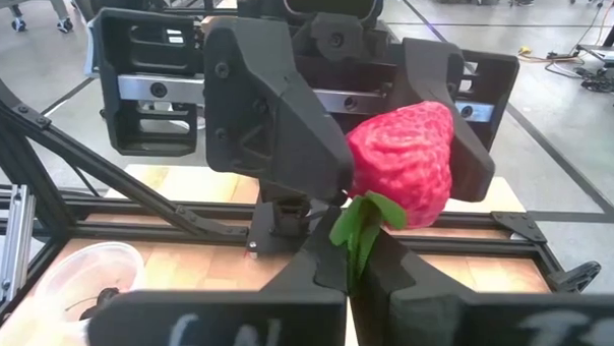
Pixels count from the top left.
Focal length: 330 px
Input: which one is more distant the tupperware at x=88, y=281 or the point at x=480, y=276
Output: The point at x=480, y=276 is more distant.
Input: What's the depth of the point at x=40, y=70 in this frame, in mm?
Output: 3033 millimetres or so.
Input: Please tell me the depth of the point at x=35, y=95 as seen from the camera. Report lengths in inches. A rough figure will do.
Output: The depth is 104 inches.
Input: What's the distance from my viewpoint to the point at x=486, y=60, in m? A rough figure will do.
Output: I'd say 0.17 metres.
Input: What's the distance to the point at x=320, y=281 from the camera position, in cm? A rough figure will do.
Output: Roughly 6 centimetres from the viewpoint.
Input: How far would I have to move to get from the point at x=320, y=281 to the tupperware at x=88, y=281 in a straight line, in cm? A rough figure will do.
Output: Looks like 44 centimetres.
